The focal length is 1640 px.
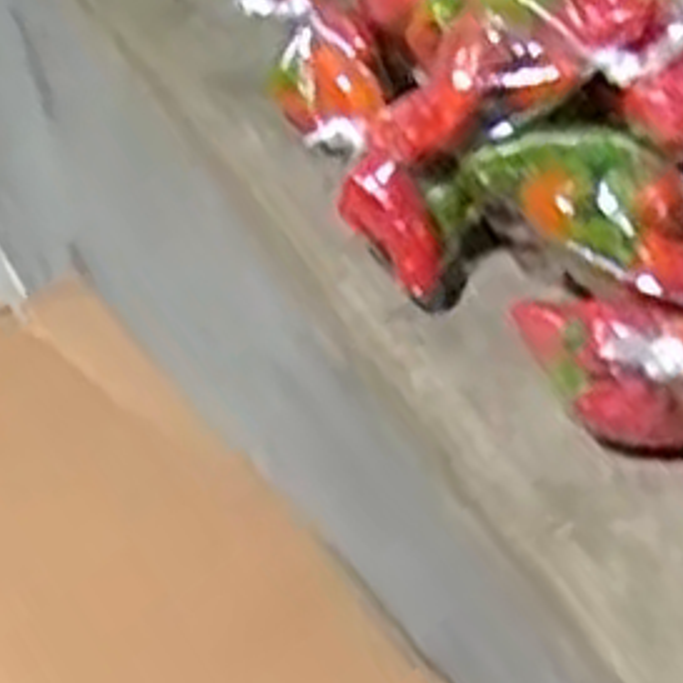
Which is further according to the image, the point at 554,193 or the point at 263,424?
the point at 263,424

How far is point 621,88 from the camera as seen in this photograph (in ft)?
2.34

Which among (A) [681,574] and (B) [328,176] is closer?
(A) [681,574]

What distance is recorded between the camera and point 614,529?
66.6 cm

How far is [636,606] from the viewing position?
2.091ft

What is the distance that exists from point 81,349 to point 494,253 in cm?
19.9

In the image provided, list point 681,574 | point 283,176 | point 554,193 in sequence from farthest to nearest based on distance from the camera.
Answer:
1. point 283,176
2. point 554,193
3. point 681,574

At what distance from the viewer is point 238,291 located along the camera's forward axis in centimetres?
103.5

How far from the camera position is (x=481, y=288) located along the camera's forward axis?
0.78 metres

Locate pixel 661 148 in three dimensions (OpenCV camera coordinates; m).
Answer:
(0.137, -0.082, 0.697)

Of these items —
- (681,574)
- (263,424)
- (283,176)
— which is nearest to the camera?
(681,574)

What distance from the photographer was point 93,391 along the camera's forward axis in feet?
2.40

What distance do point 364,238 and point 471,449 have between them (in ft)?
0.39

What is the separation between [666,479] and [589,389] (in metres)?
0.05

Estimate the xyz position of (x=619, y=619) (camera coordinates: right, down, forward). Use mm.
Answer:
(105, 104, 634)

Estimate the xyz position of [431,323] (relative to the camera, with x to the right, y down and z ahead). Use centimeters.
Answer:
(4.1, -0.8, 75.5)

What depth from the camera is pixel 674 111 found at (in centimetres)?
69.1

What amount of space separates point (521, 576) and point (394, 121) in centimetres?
21.5

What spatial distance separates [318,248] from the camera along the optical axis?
801 mm

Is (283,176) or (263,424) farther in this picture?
(263,424)

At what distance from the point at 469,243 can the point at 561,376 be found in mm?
113

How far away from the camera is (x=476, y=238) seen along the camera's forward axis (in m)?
0.78

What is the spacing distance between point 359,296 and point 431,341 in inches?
1.81
